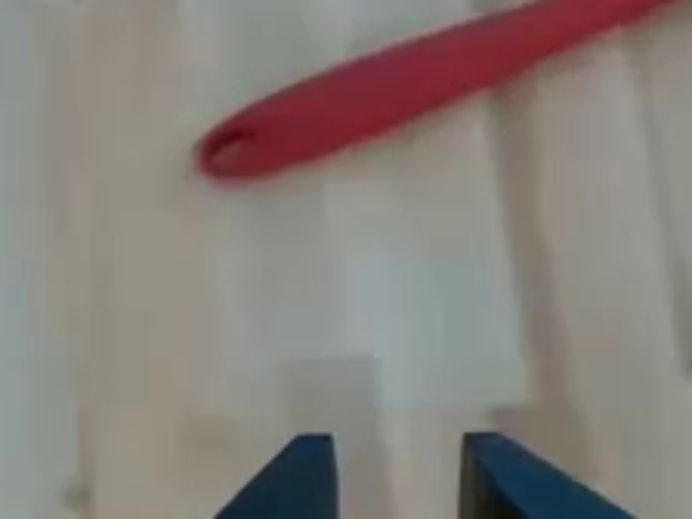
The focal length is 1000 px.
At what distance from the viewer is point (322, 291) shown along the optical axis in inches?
11.64

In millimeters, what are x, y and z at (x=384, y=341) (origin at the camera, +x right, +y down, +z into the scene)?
(11, 24, 293)

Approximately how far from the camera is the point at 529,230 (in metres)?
0.295

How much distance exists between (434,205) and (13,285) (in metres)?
0.128

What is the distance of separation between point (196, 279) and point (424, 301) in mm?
68

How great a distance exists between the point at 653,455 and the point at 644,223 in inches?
2.60

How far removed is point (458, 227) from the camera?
29.6 cm

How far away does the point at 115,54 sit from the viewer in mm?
309

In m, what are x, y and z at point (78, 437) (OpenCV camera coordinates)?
(-0.079, 0.053, 0.294)

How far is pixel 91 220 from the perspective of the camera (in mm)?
303

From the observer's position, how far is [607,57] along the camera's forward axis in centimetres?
30.0

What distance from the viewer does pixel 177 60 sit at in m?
0.308

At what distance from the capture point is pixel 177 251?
0.983ft

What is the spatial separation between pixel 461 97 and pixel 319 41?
4.6 centimetres

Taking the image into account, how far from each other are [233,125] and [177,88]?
1.10 inches

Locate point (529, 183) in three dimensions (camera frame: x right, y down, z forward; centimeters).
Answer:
(5.3, -2.2, 29.7)

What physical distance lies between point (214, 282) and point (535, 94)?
10.9cm

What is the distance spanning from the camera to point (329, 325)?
29.4 cm
